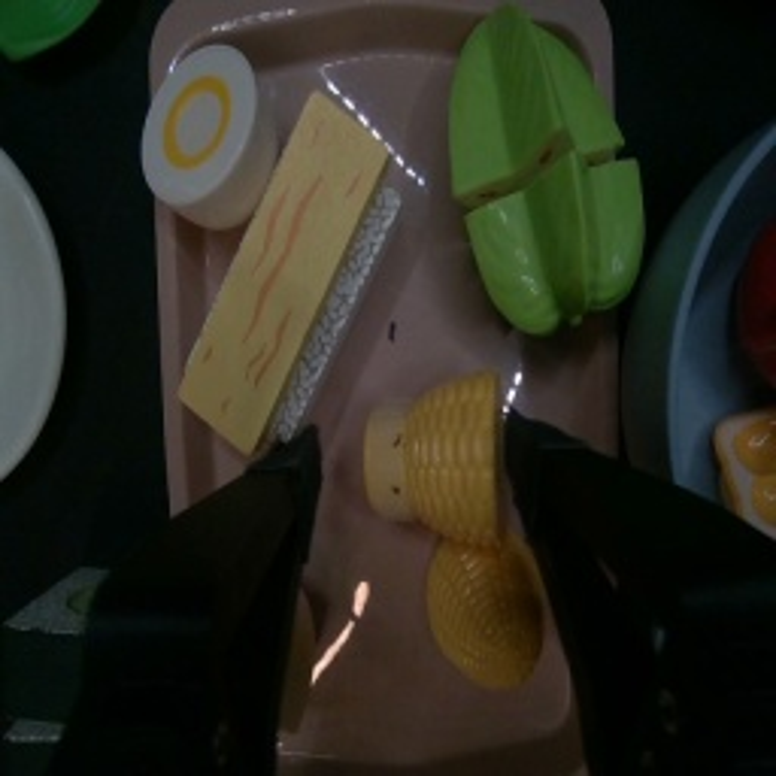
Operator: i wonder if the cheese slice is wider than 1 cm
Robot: Yep.
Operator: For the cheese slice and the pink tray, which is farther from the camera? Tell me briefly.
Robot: the pink tray
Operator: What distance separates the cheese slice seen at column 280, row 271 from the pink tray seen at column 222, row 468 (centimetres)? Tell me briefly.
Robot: My estimate is 6.6 cm.
